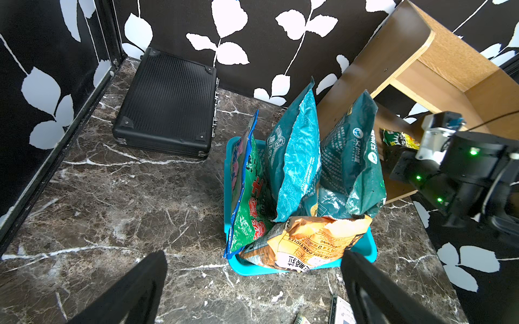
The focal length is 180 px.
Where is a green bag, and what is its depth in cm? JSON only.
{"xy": [352, 189], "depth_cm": 25.8}
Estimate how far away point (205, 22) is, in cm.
50.2
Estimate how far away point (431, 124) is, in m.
0.344
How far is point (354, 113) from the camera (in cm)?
31.9
